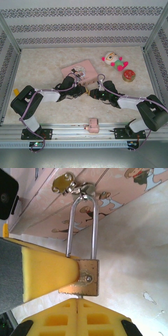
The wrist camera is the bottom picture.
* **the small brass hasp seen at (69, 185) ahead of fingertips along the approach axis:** 0.047 meters
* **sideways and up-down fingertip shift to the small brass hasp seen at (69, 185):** left by 0.005 meters and up by 0.074 meters
